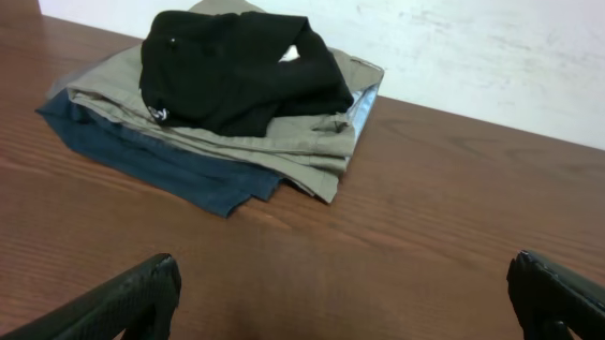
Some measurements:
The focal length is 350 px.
The lateral correction needed for the cloth at (218, 84) is to the left.
Only counting the approach direction, the cloth at (218, 84) is forward of the fingertip plane by 25.2 centimeters.
